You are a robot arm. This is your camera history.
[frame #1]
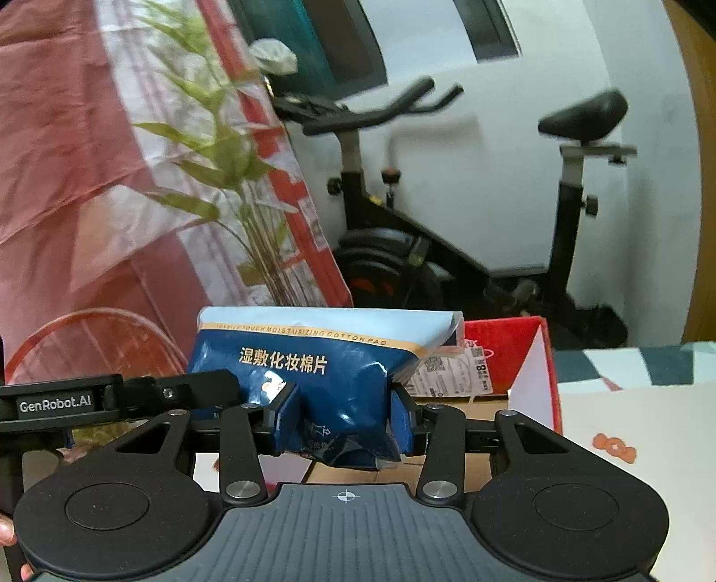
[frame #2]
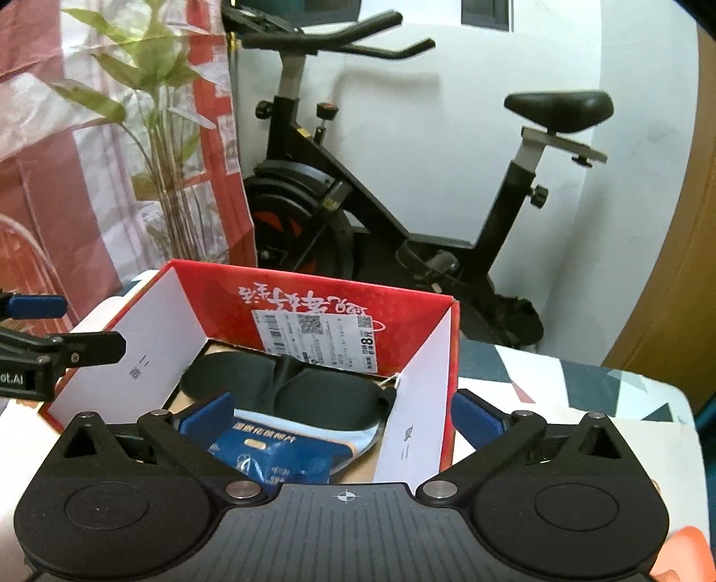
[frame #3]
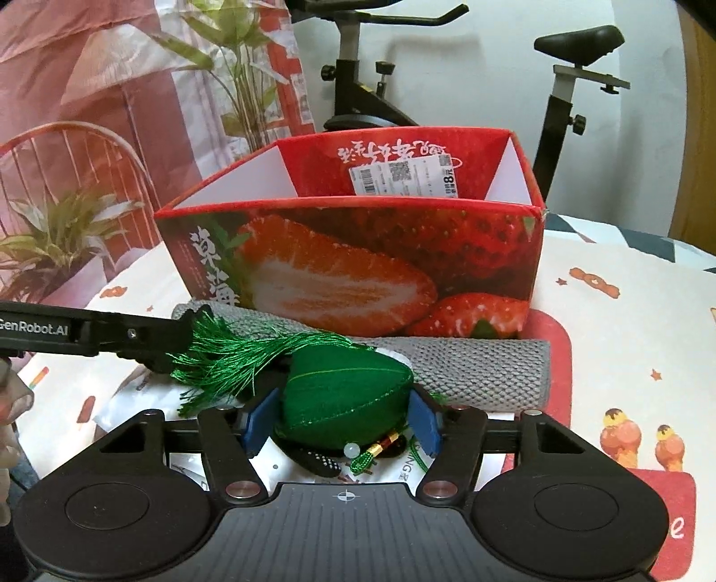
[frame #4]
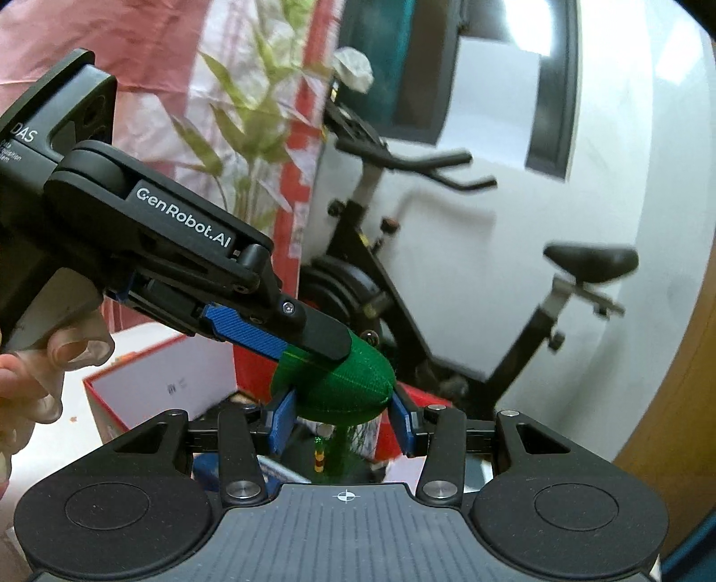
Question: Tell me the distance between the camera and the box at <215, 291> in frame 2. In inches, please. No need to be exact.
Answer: 13 in, roughly.

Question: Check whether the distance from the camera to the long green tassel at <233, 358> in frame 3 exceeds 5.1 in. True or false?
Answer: True

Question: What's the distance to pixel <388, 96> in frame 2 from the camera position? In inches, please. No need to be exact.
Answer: Somewhere near 32 in.

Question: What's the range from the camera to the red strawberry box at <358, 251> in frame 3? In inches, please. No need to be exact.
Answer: The depth is 8 in.

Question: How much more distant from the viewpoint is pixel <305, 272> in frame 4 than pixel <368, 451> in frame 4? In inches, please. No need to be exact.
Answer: Pixel <305, 272> in frame 4 sits 25 in further back.

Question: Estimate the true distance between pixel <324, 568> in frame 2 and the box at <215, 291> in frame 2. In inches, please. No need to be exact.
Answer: The distance is about 13 in.

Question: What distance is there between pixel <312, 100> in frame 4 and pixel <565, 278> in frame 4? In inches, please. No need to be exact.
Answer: Roughly 29 in in a straight line.

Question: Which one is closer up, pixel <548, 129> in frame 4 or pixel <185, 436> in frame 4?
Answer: Going with pixel <185, 436> in frame 4.

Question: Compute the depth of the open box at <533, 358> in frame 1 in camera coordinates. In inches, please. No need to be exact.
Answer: It's 12 in away.

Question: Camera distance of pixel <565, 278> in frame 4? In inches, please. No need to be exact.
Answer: It's roughly 26 in from the lens.

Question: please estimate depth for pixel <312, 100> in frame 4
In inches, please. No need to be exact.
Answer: Its depth is about 27 in.

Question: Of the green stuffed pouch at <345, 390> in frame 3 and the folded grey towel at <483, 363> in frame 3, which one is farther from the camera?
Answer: The folded grey towel sits farther back.

